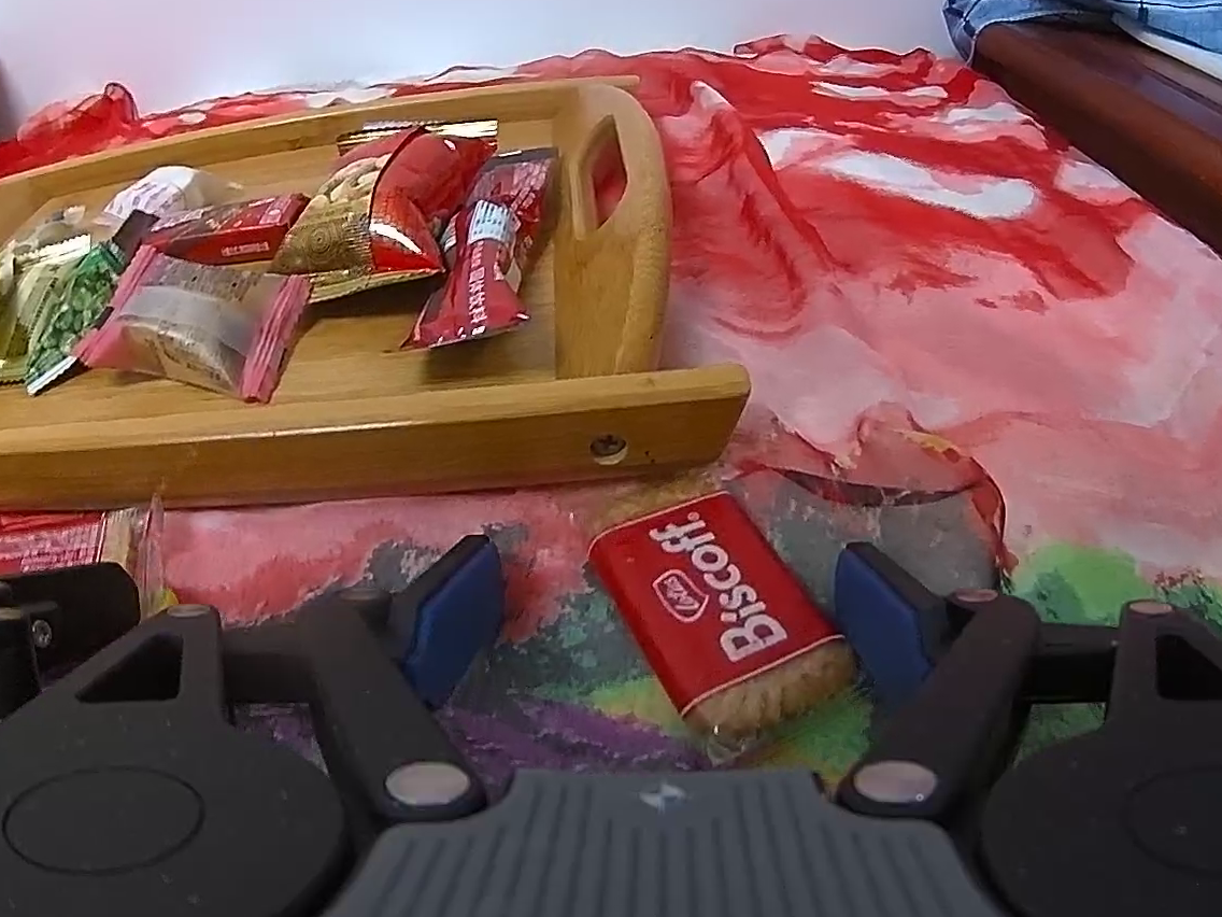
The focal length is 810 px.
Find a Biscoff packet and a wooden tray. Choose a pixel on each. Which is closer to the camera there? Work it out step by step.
Biscoff packet: pixel (730, 633), depth ≈ 14.4 cm
Wooden tray: pixel (569, 395), depth ≈ 16.8 cm
Depths: 14.4 < 16.8
Answer: Biscoff packet
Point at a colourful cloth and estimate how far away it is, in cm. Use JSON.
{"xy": [988, 356], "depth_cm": 22.0}
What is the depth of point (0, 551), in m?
0.149
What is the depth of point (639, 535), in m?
0.165
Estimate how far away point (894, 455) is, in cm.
17.4
